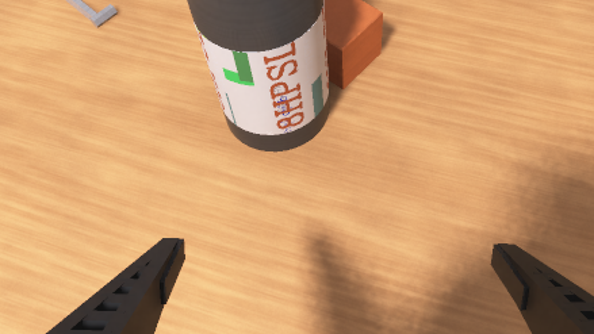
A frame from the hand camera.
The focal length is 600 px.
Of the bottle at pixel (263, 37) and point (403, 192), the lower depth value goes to the bottle at pixel (263, 37).
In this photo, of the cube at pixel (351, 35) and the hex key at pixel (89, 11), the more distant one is the hex key.
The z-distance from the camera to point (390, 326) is 24 centimetres.
